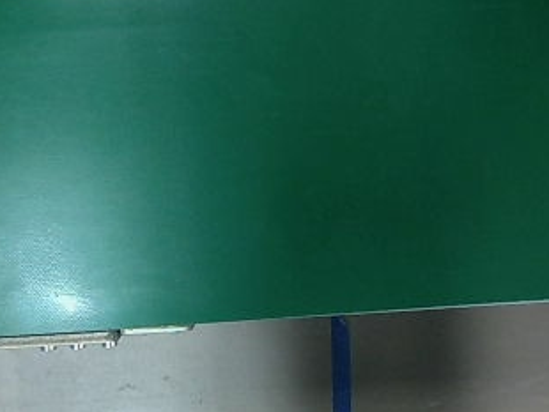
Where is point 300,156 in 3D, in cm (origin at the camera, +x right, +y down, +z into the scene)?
(1.1, -2.2, 36.7)

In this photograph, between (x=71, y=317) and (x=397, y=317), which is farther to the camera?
(x=397, y=317)

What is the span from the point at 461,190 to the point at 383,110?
0.050 meters

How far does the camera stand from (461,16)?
36.6 centimetres

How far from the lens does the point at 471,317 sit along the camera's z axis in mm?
444

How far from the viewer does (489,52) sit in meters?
0.368

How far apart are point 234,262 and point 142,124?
0.073 meters

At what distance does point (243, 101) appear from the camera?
0.366 metres

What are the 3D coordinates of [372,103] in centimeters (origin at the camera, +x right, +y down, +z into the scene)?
(4.3, -4.4, 36.7)

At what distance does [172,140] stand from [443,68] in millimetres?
122

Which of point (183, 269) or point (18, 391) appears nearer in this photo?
point (183, 269)

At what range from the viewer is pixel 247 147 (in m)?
0.367

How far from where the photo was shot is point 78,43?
36.1cm

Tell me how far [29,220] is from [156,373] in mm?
122

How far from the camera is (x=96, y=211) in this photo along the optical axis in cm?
36.6

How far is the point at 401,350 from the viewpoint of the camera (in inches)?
17.48

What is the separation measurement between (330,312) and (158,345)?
116mm

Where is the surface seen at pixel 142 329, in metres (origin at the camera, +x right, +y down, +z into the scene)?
(-0.060, 0.056, 0.369)

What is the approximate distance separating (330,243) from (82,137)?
4.69 inches

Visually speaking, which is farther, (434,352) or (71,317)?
(434,352)

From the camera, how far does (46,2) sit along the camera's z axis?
360mm
